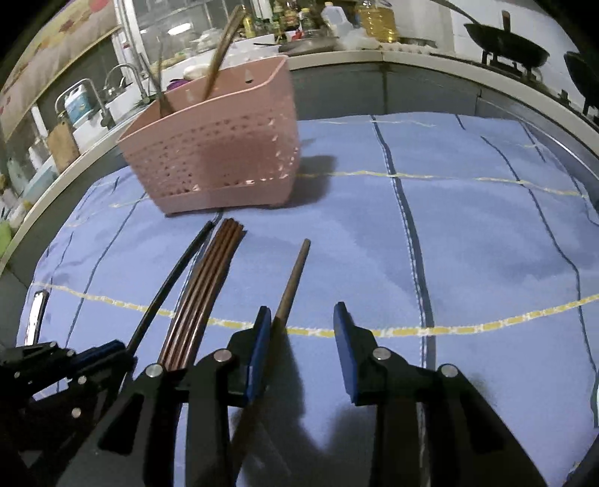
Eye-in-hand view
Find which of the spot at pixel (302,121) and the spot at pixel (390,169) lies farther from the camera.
the spot at pixel (302,121)
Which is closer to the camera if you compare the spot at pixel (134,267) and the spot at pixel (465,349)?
the spot at pixel (465,349)
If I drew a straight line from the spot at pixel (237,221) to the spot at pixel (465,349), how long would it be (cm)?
approx. 18.7 cm
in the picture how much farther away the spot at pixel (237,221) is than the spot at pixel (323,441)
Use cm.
approx. 9.7 cm
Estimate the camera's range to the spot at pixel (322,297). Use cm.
approx. 13.6 cm
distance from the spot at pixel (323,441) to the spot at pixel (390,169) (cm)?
approx. 22.8 cm
